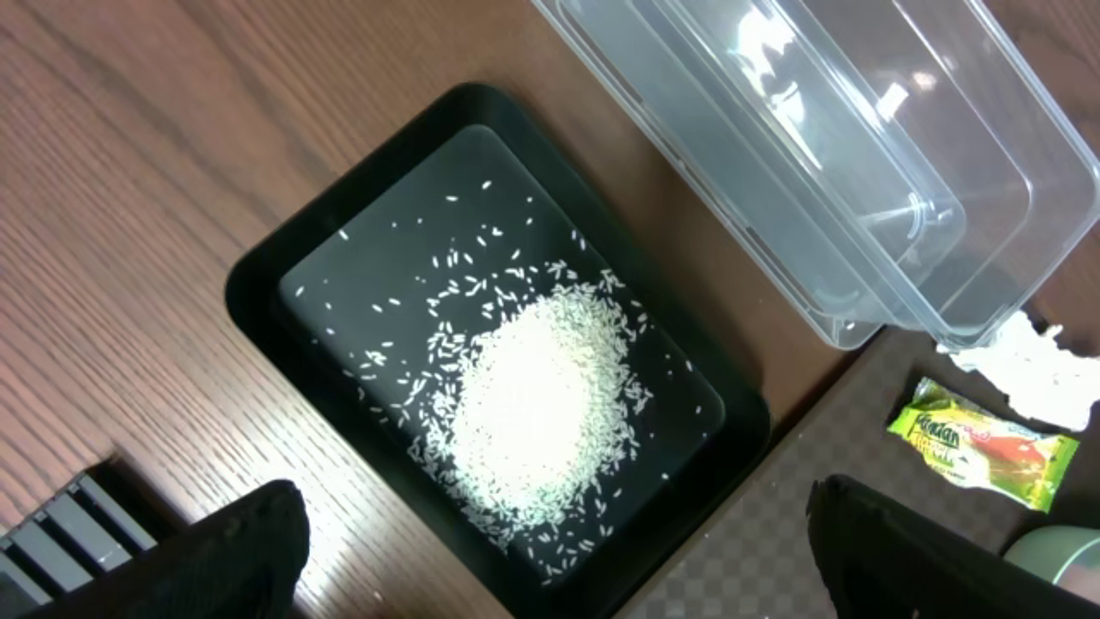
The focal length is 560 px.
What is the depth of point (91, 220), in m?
0.31
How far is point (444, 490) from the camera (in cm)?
33.2
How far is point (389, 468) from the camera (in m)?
0.32
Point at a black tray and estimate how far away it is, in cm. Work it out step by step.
Pixel: (346, 260)
Opposite edges: (342, 178), (684, 539)
Span in the image = sqrt((684 - 342)^2 + (539 - 178)^2) = 497 px
True span ≈ 29.1 cm
Depth = focal length * true span / span in the image = 560 * 29.1 / 497 = 32.8 cm
